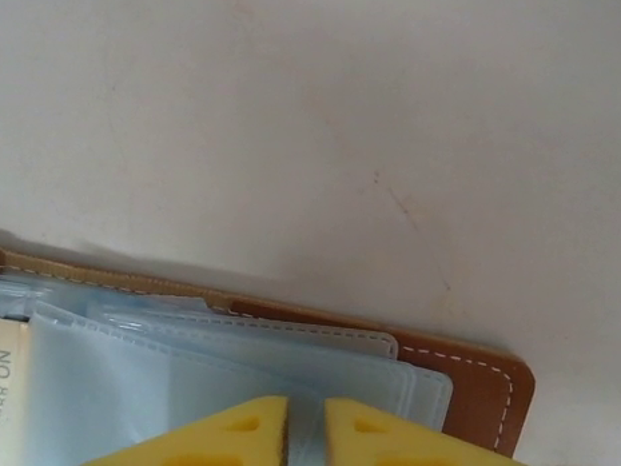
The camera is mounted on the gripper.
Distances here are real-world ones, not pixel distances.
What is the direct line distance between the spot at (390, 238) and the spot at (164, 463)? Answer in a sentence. The spot at (164, 463) lies at a distance from the spot at (390, 238) of about 5.3 centimetres.
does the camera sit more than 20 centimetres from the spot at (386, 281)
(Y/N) N.
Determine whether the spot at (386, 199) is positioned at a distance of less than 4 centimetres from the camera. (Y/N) N.
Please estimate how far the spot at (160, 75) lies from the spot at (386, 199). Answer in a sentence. Measured point to point, the spot at (160, 75) and the spot at (386, 199) are 4.6 centimetres apart.
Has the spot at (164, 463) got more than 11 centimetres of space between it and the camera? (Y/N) N.
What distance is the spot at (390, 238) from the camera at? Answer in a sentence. The spot at (390, 238) sits 9.7 centimetres from the camera.
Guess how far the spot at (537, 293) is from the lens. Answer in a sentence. From where the picture was taken, the spot at (537, 293) is about 9.9 centimetres away.
